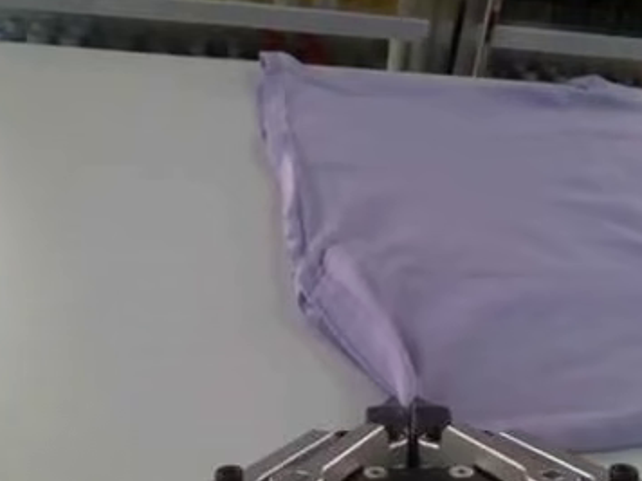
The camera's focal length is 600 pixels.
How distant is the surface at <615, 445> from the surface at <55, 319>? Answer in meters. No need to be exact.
0.25 m.
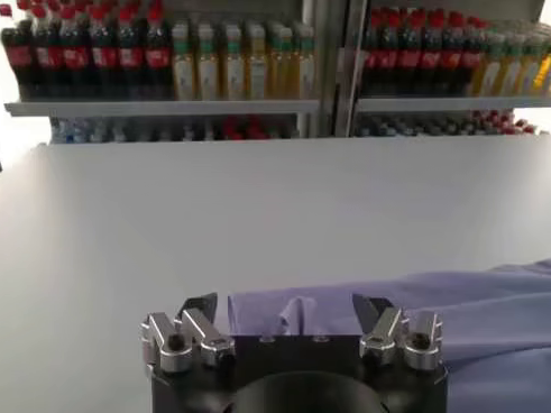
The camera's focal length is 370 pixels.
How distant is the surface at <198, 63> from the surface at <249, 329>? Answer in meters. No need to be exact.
0.95 m.
